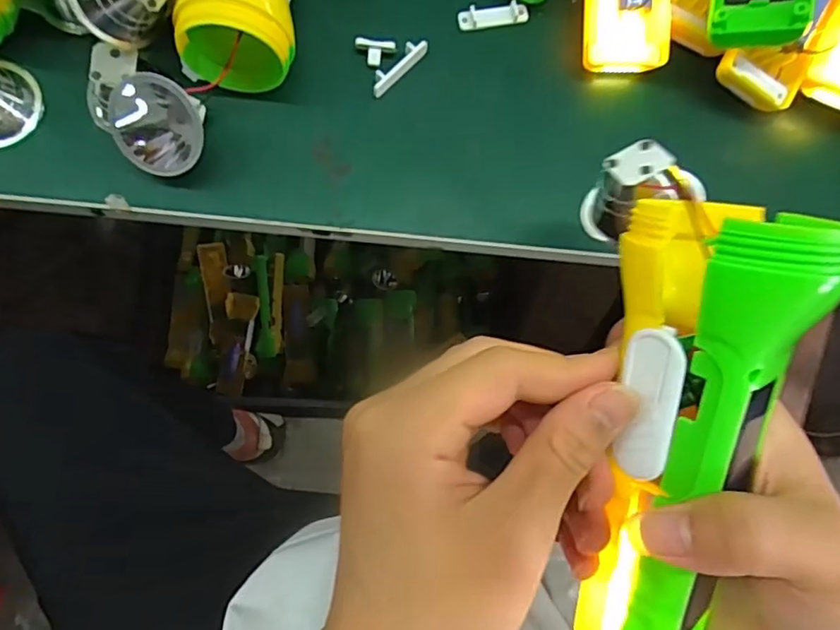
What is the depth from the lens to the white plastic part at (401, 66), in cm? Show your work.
Edge pixels: (373, 92), (427, 41)
Actual span across the view: about 3.8 cm
Apparent span = sqrt((427 - 373)^2 + (92 - 41)^2) = 74 px
Focal length: about 570 px
Distance = focal length * actual span / apparent span = 570 * 3.8 / 74 = 29.3 cm
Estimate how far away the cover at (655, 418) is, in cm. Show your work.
Edge pixels: (663, 326), (633, 479)
Actual span across the view: about 4.7 cm
Apparent span = sqrt((663 - 633)^2 + (479 - 326)^2) = 156 px
Distance = focal length * actual span / apparent span = 570 * 4.7 / 156 = 17.2 cm
